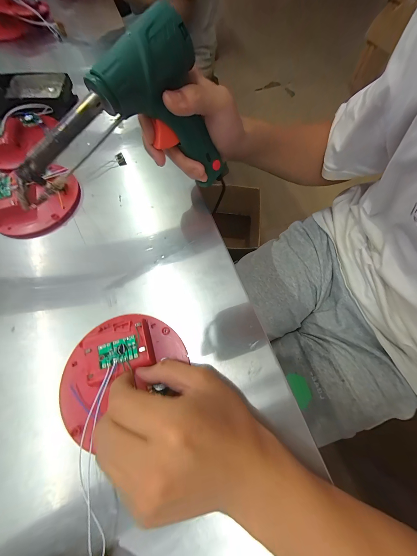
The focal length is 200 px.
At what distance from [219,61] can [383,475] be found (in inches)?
111.68

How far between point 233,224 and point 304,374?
0.679 m

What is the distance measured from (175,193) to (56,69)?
0.643 metres

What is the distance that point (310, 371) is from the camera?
1.092 feet

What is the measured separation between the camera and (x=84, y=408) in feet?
0.646

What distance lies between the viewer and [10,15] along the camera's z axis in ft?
1.603

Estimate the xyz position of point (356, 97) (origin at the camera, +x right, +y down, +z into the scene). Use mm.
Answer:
(202, -246, 264)

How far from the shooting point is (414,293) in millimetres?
245

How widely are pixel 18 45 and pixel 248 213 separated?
811 mm

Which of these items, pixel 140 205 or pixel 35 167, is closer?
pixel 35 167

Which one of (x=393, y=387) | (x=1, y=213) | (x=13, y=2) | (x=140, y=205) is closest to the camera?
(x=1, y=213)

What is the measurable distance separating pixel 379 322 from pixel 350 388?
0.365 feet

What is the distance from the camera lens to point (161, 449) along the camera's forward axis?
0.396 ft

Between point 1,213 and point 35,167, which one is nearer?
point 35,167

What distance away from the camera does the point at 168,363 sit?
17.9 centimetres

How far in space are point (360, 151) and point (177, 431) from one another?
382 millimetres

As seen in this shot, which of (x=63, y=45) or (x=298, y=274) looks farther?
(x=63, y=45)

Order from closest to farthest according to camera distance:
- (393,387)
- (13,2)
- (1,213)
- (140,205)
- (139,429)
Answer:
(139,429) → (1,213) → (393,387) → (140,205) → (13,2)

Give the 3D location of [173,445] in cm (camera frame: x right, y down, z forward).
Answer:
(-2.0, 9.4, 11.8)

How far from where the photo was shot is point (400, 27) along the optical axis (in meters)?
1.166

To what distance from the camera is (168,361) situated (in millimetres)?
182

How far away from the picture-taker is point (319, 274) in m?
0.353

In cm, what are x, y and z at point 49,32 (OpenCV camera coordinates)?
(-38.7, -60.1, 49.4)
